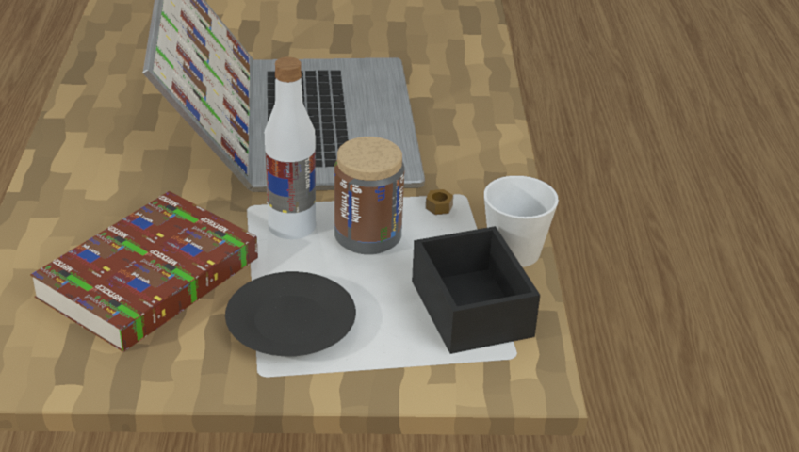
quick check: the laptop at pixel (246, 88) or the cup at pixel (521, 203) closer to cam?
cup
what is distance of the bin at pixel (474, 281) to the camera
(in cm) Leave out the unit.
142
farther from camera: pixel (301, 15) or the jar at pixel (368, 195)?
pixel (301, 15)
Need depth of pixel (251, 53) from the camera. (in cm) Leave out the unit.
186
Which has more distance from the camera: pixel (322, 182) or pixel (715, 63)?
pixel (715, 63)
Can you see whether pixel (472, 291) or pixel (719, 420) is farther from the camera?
pixel (719, 420)
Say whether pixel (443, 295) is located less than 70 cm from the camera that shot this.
no
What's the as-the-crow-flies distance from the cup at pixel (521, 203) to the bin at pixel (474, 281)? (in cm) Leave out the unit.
12
